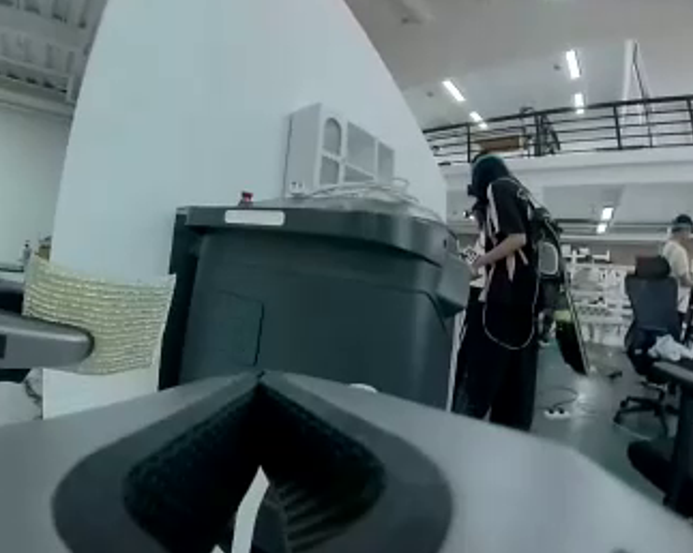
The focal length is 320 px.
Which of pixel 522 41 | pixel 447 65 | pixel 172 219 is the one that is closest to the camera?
pixel 172 219

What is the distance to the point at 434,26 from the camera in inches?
183.60

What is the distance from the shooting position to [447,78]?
4.884 metres

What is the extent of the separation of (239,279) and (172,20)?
25.84 inches

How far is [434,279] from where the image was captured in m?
0.508

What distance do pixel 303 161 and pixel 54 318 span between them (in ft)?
6.021

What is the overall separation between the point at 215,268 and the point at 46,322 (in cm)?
44.5

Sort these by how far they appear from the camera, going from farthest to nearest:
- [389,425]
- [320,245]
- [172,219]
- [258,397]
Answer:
[172,219] > [320,245] > [258,397] > [389,425]

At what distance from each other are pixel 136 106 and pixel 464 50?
229.13 inches

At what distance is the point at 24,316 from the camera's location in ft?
0.529

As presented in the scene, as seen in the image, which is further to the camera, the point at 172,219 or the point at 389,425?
the point at 172,219

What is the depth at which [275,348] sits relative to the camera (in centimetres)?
54.7

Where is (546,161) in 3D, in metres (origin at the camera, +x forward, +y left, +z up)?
(4.680, -3.167, 1.628)

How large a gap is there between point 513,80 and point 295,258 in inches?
233.93

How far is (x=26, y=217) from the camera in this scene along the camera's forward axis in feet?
7.457

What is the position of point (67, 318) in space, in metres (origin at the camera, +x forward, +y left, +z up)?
(0.181, 0.197, -0.039)

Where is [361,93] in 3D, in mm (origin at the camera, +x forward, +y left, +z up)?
(2321, -172, 1421)

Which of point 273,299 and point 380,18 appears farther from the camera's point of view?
point 380,18

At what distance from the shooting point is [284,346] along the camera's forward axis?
0.540 meters

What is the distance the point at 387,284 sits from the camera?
0.487 m

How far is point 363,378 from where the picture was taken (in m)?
0.500

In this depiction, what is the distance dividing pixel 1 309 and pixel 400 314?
470 millimetres

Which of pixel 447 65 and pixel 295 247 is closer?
pixel 295 247
